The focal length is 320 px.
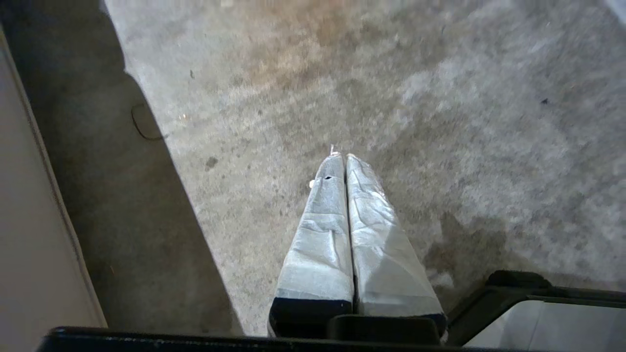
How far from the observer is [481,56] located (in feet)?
2.112

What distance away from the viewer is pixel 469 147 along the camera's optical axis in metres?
0.622

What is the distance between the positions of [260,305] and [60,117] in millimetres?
558

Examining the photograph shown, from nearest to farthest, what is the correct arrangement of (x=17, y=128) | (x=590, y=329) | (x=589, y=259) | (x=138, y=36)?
(x=590, y=329) → (x=17, y=128) → (x=589, y=259) → (x=138, y=36)

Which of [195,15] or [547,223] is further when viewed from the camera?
[195,15]

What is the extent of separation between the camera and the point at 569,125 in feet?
2.046

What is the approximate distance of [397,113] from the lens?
24.91 inches

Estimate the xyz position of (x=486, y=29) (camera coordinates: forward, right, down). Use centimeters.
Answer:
(65.1, 36.1, -31.7)

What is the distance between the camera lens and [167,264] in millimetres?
606

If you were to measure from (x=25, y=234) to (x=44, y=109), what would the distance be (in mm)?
394

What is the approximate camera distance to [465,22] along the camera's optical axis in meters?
0.653

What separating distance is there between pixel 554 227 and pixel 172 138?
0.766 m

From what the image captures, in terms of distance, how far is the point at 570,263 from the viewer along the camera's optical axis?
1.945ft

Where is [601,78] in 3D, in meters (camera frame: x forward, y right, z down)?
(0.634, 0.582, -0.210)

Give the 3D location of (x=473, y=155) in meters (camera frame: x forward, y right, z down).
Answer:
(0.620, 0.316, -0.053)

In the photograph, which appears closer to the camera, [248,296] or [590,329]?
[590,329]

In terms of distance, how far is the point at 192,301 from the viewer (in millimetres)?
597

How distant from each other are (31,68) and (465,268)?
968mm

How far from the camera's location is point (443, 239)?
60.3 cm

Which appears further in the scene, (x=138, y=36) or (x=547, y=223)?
(x=138, y=36)

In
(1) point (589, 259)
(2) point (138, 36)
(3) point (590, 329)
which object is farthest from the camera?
(2) point (138, 36)

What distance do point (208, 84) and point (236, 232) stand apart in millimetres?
308

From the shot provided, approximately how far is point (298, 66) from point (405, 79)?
22.1cm
